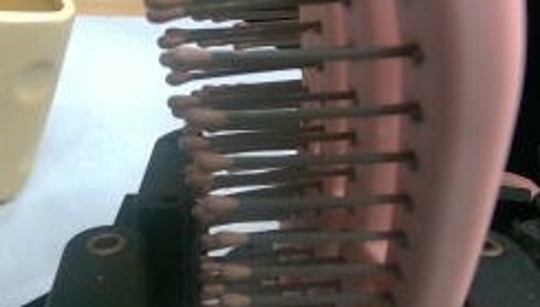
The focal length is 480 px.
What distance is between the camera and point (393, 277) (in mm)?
66

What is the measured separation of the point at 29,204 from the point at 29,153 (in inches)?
1.51

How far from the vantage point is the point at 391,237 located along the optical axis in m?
0.064

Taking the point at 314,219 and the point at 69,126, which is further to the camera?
the point at 69,126

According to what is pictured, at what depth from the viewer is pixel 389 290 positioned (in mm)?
68

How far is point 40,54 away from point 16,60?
0.033 feet

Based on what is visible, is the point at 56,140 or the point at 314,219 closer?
the point at 314,219

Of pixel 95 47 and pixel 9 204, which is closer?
pixel 9 204

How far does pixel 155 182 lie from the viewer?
0.087 m

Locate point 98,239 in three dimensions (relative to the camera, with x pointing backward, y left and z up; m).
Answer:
(-0.073, 0.027, -0.014)

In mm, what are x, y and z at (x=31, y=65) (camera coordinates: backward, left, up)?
(-181, 94, 35)

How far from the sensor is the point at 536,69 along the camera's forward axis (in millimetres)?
938

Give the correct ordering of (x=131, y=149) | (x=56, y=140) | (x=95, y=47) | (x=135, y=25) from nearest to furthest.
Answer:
(x=56, y=140), (x=131, y=149), (x=95, y=47), (x=135, y=25)

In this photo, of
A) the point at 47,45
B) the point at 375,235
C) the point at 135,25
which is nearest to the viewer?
the point at 375,235

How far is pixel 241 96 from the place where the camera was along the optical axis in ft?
0.241

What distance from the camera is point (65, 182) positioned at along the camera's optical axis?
26.5 cm

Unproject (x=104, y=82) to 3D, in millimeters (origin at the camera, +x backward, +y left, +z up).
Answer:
(-355, 127, 54)

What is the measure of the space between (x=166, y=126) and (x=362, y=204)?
30.3 cm

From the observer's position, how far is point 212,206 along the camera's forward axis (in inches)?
2.81

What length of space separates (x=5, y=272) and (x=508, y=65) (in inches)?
8.77

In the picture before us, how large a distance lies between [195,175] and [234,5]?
0.028m

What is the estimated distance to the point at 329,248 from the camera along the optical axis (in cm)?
7.2
